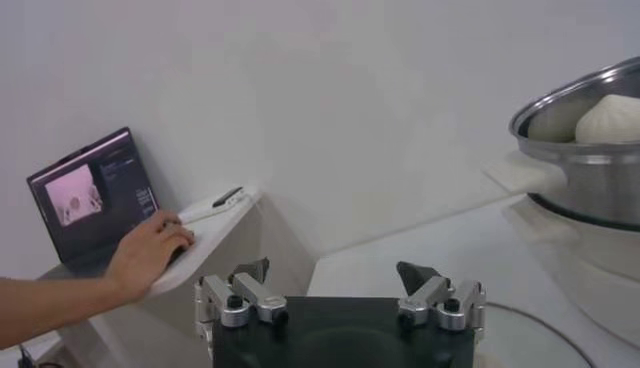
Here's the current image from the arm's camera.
Prompt: Depth to the laptop located at <95, 195>, please.
Response: roughly 78.4 cm

Prompt: Camera distance of the surface at <23, 272>?
Response: roughly 96.3 cm

Prompt: Which one is more in the foreground, the surface at <456, 221> or the surface at <625, 309>?
Response: the surface at <625, 309>

Prompt: Looking at this photo, what's the depth of the surface at <427, 132>?
Response: roughly 64.9 cm

